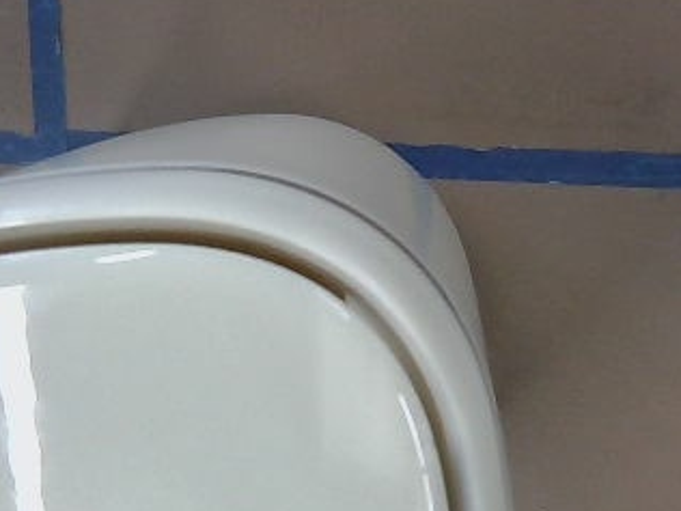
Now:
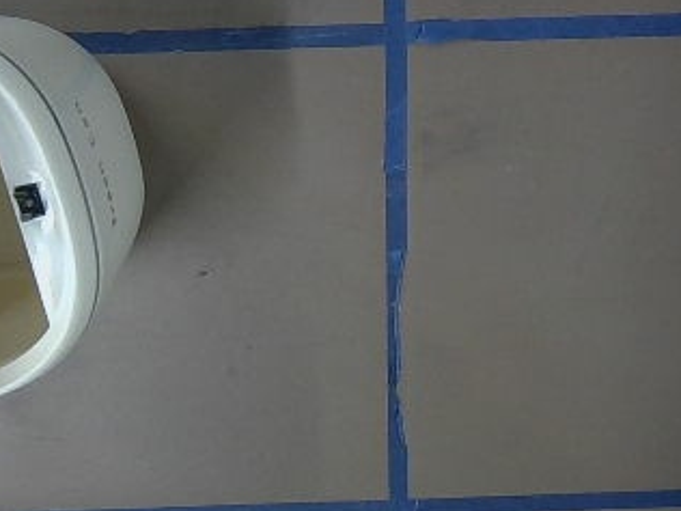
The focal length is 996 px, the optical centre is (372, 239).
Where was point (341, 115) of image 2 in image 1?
out of view
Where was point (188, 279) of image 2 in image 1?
out of view
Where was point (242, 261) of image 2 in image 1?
[604, 505]
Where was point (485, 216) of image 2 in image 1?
out of view
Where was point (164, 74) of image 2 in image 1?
[527, 216]
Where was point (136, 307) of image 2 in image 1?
out of view
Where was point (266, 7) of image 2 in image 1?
out of view
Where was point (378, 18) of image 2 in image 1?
out of view
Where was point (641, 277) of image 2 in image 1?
out of view
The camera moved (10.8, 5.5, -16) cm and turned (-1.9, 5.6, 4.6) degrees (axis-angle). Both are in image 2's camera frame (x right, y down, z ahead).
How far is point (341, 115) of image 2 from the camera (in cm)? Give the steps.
Same point in image 1: out of view, so can't triangulate
Depth by eye: about 45.4 cm
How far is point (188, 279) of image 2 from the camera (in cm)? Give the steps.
Same point in image 1: out of view, so can't triangulate
Depth by eye: about 47.3 cm
